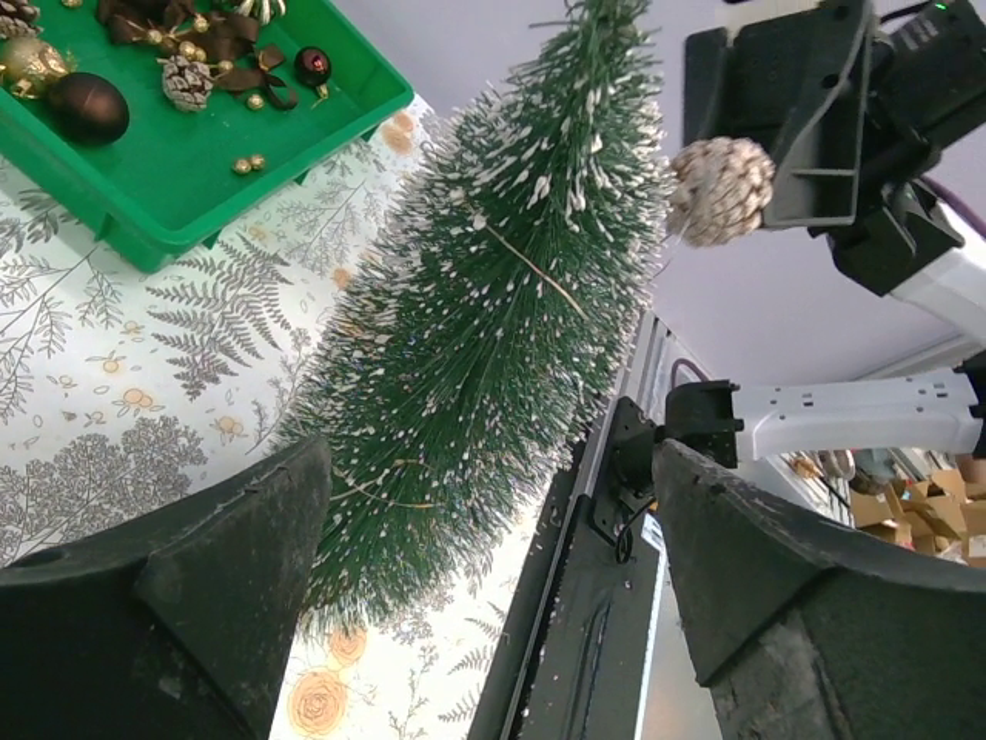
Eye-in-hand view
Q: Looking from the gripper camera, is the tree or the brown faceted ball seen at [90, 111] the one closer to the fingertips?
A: tree
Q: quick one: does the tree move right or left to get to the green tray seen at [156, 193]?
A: left
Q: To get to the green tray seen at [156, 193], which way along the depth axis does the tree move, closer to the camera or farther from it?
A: farther
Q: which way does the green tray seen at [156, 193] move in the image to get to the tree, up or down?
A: down
